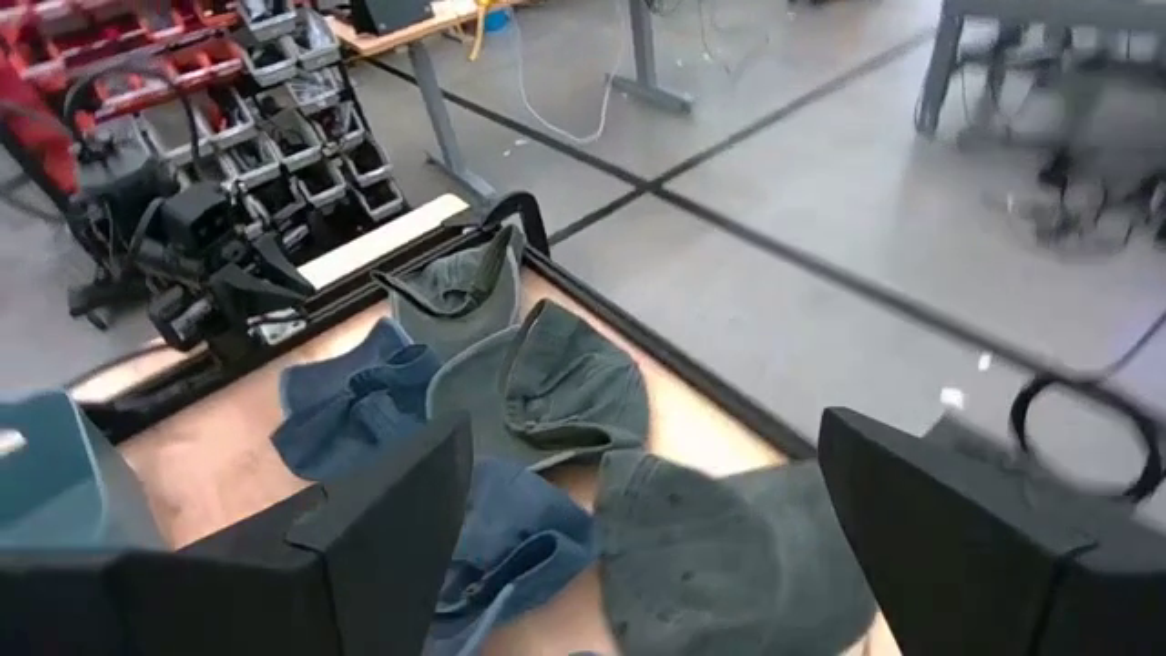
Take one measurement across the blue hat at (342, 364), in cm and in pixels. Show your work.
Actual size ≈ 14.5 cm
Edges: (281, 396), (403, 334)
Apparent size = sqrt((403 - 281)^2 + (396 - 334)^2) = 137 px
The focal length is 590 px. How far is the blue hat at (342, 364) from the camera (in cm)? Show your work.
Distance = focal length * actual size / apparent size = 590 * 14.5 / 137 = 62.4 cm
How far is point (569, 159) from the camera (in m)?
2.907
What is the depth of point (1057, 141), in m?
2.244
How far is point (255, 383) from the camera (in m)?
0.733
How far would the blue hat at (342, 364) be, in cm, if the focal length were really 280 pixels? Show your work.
Distance = focal length * actual size / apparent size = 280 * 14.5 / 137 = 29.6 cm
